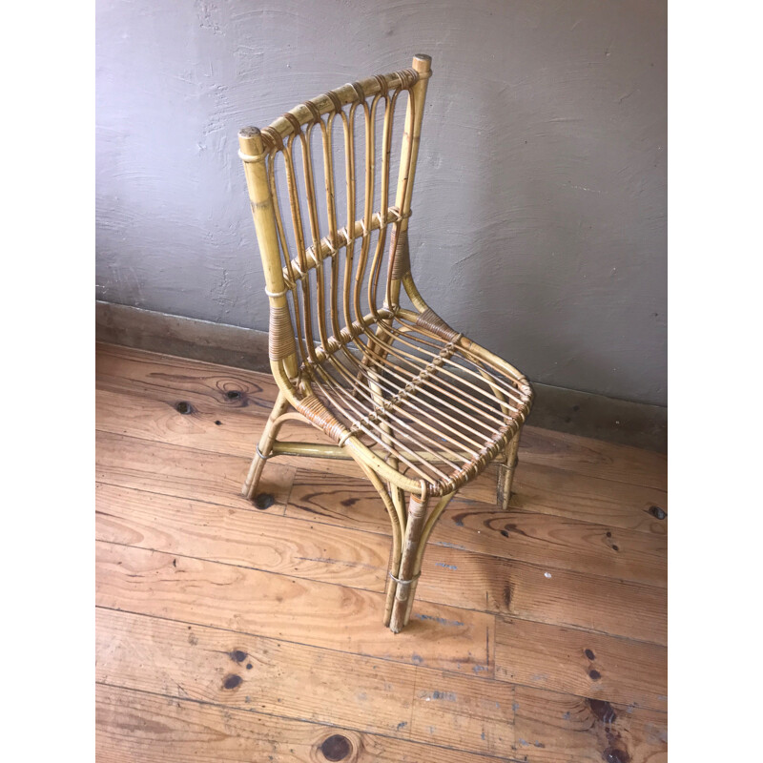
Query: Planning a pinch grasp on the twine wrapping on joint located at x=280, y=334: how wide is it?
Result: 3 cm.
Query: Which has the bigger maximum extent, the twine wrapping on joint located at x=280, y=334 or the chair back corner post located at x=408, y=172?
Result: The chair back corner post.
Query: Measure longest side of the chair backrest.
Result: 42 cm.
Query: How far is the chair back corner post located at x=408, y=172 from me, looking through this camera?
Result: 138 cm.
